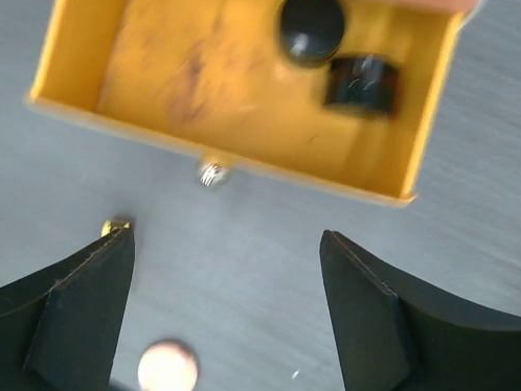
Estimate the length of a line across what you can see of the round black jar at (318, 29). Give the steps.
Actual span ≈ 4.0 cm
Opposite edges: (279, 23), (344, 34)
Span in the image = √((344 − 279)² + (34 − 23)²) = 66 px
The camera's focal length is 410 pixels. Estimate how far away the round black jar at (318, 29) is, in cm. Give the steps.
Depth = focal length × actual span / span in the image = 410 × 4.0 / 66 = 24.8 cm
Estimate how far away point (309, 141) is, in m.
0.287
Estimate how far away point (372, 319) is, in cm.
9.3
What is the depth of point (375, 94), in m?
0.243
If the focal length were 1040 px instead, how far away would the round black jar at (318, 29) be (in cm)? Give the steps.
Depth = focal length × actual span / span in the image = 1040 × 4.0 / 66 = 63.0 cm
